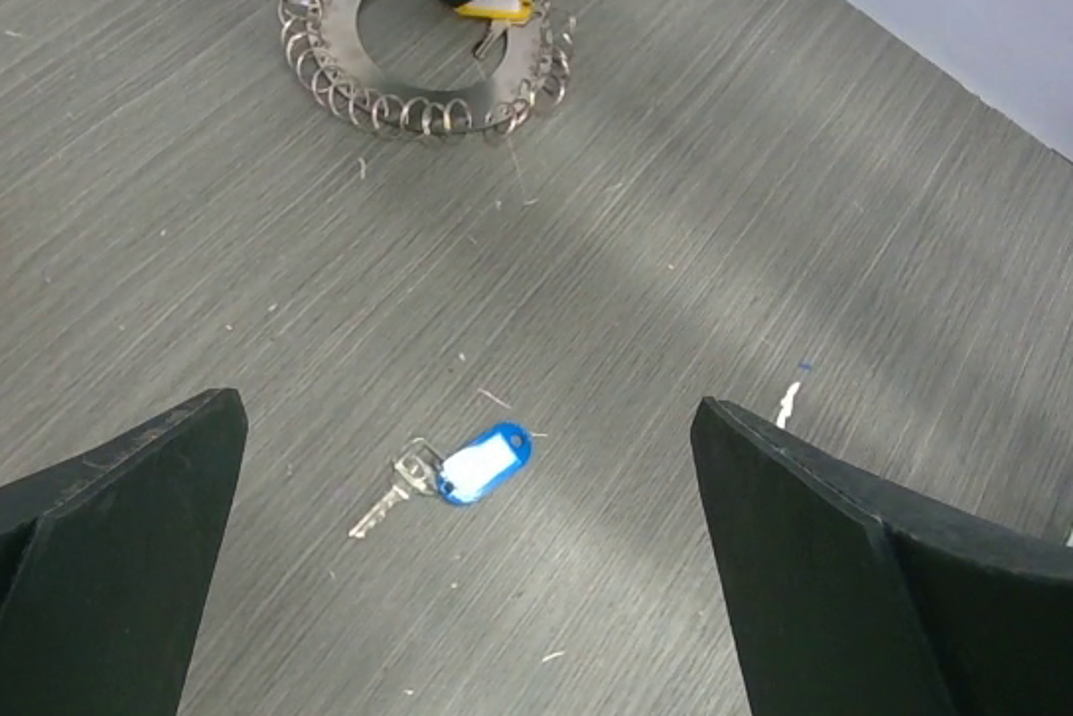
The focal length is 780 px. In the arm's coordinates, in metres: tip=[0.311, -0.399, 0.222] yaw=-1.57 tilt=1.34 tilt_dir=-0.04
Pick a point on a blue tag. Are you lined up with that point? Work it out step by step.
Blue tag: at (482, 464)
Going straight down, the gripper lands at: (392, 564)
Offset right in the image ~ 0.037 m
Offset up in the image ~ 0.043 m
Image right, in the arm's axes = (cos(yaw), sin(yaw)) = (cos(-1.57), sin(-1.57)) = (0.001, -1.000)
Image up, in the arm's axes = (-sin(yaw), cos(yaw)) = (1.000, 0.001)
Move = offset right * image right + offset up * image up = 0.037 * (0.001, -1.000) + 0.043 * (1.000, 0.001) = (0.043, -0.037) m
New position = tip + move = (0.311, -0.399) + (0.043, -0.037) = (0.354, -0.436) m
Distance to move = sqrt(0.043**2 + (-0.037)**2) = 0.057 m
Lined up (within 0.02 m)? 0.057 >= 0.02, so no
